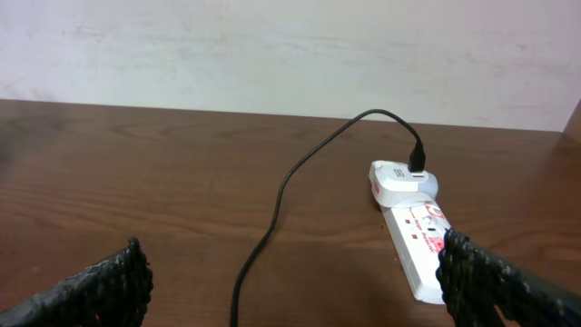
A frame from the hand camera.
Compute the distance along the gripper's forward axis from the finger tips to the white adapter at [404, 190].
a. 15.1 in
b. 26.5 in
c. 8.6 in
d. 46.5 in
c.

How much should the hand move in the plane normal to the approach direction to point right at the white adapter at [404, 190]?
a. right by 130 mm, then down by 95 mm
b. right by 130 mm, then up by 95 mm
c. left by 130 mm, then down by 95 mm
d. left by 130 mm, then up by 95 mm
a.

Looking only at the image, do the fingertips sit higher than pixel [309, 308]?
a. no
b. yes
b.

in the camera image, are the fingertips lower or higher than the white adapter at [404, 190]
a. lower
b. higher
a.

